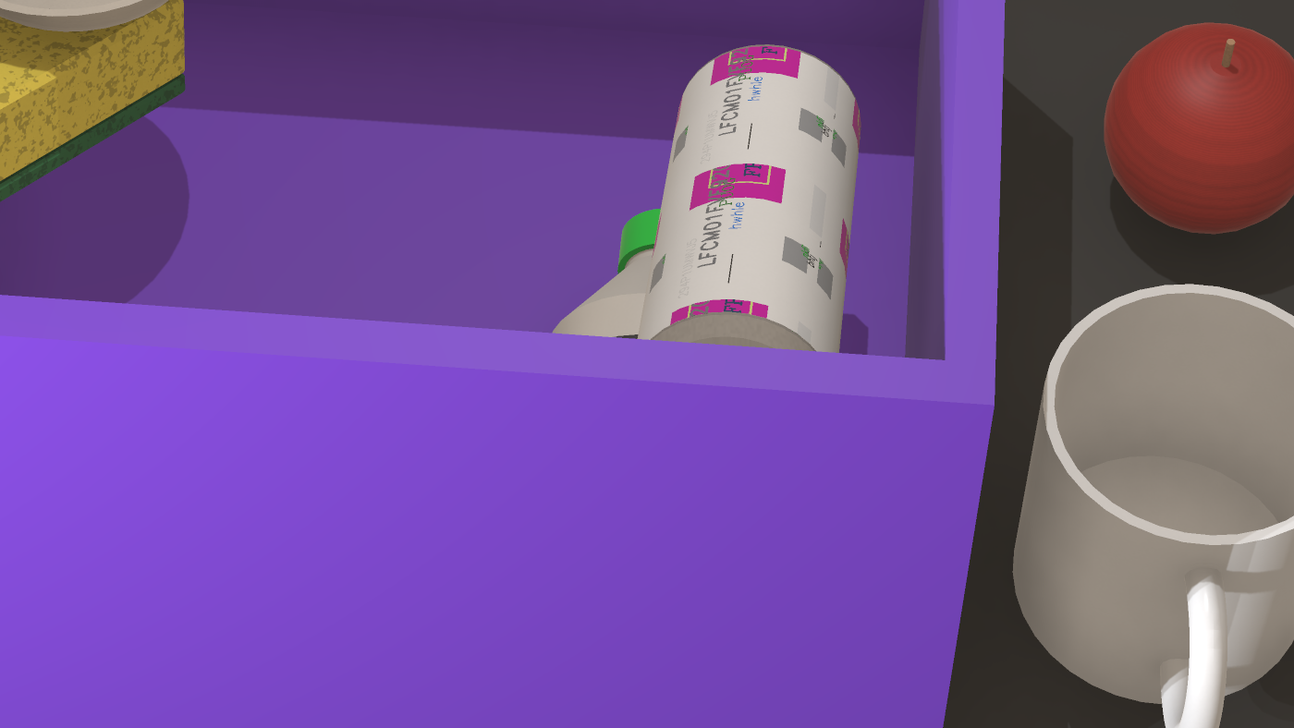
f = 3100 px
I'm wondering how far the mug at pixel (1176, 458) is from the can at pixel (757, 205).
17.1 centimetres
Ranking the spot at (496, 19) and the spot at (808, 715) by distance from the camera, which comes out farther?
The spot at (496, 19)
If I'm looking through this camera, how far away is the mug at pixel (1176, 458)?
91.3 centimetres
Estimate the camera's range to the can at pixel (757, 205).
82.2 centimetres
